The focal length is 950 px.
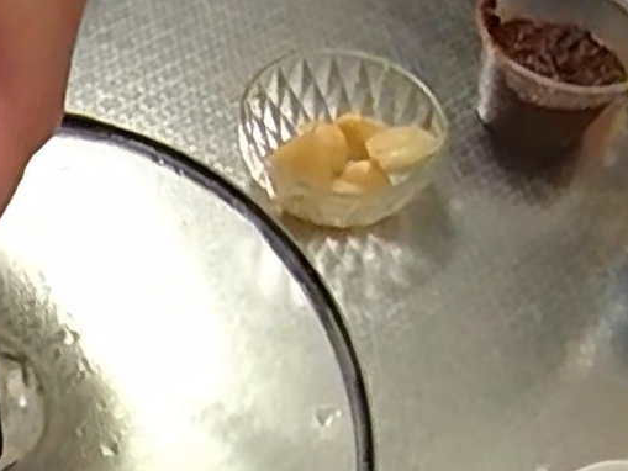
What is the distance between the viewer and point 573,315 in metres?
0.571

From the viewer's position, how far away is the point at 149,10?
690 mm

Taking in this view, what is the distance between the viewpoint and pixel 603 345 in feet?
1.837

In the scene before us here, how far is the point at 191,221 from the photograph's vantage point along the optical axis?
575mm

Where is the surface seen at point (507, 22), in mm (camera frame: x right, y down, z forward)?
(124, -138, 654)

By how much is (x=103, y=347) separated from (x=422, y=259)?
0.647 ft

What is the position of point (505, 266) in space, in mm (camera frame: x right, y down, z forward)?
(114, 20, 589)

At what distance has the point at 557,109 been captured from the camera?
2.074 feet

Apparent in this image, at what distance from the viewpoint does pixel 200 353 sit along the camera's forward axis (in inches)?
21.30

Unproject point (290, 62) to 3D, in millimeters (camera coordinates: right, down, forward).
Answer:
(-16, -107, 604)

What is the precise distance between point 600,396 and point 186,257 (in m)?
0.248

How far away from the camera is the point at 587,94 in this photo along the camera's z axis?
1.967ft

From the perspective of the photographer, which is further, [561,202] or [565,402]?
[561,202]

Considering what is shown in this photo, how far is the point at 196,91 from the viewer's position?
64.0 cm

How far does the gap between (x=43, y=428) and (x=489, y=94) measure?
412 millimetres

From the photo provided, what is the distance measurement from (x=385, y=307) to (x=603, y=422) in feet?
0.436

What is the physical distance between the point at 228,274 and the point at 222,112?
5.02 inches

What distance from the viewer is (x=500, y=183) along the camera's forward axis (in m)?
0.631

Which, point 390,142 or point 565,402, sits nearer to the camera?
point 565,402

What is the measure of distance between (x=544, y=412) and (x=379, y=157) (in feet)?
0.580
